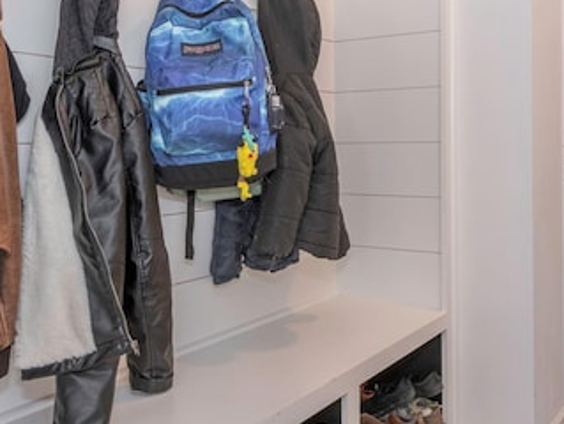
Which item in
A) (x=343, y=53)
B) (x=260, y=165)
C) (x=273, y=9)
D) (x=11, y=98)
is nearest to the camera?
(x=11, y=98)

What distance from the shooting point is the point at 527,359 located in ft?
5.84

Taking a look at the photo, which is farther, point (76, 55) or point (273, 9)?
point (273, 9)

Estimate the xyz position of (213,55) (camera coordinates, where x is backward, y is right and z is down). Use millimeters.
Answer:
(-1424, -151, -356)

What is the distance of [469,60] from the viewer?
1.81 metres

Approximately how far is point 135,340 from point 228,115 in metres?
0.51

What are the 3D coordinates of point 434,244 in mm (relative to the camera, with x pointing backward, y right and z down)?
(-1913, 484, 104)

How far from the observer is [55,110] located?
1.23m

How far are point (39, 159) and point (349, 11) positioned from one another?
1.23 meters

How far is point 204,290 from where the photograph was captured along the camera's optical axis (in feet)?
5.72

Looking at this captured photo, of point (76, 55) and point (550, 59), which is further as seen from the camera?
point (550, 59)

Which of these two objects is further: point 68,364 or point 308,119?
point 308,119

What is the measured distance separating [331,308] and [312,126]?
2.13 feet

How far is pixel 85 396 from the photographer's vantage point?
3.86 ft

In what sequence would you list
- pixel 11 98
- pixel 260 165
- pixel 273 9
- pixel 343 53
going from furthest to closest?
pixel 343 53, pixel 273 9, pixel 260 165, pixel 11 98

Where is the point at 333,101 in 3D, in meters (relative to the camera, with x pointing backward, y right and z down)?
(-2.12, 0.18, -0.39)

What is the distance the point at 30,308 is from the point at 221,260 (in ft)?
1.95

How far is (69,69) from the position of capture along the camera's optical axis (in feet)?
4.22

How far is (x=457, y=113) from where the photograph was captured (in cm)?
185

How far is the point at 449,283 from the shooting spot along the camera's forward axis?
1.89 m

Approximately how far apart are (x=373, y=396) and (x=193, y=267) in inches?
27.6

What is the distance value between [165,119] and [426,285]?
3.25 ft

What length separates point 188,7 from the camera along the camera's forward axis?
1.46 meters
